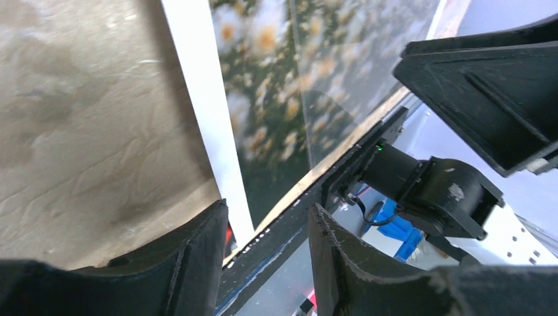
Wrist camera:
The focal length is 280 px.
* **depth reading for the spot at pixel 121,135:** 4.1 inches
* **the spot at pixel 443,189 camera range:** 12.3 inches
* **farther item, the spot at pixel 79,147 vs the spot at pixel 287,296:** the spot at pixel 287,296
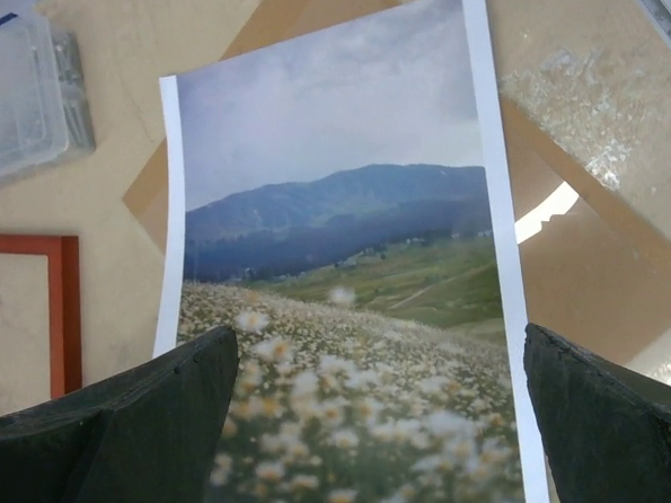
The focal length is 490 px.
* **depth reading for the spot at pixel 124,491:** 3.4 inches
* **the spot at pixel 351,482 camera range:** 14.4 inches
* **farther item, the spot at pixel 529,125 vs the spot at pixel 25,399:** the spot at pixel 25,399
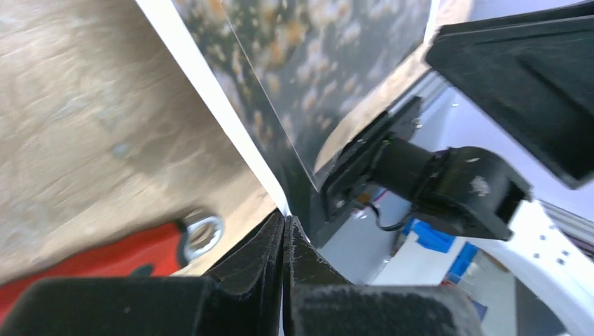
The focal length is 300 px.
* **depth reading for the spot at pixel 554,43:** 4.3 inches
* **the spot at pixel 71,29 camera range:** 4.0 inches
* **farther item, the spot at pixel 246,187 vs the spot at pixel 510,54:** the spot at pixel 246,187
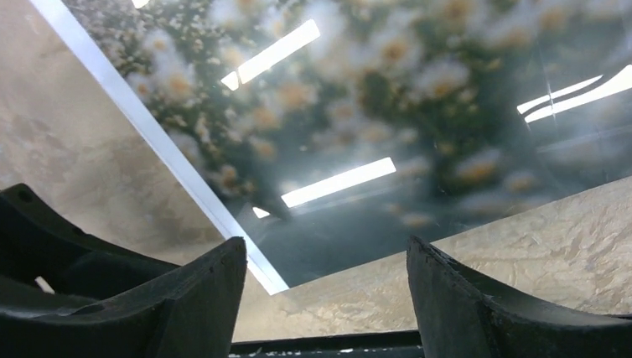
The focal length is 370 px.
* **depth reading for the spot at pixel 191,114:** 7.6 inches
* **the spot at pixel 114,184 camera range:** 9.7 inches
* **farther item, the spot at pixel 433,219 vs the spot at pixel 364,324:** the spot at pixel 364,324
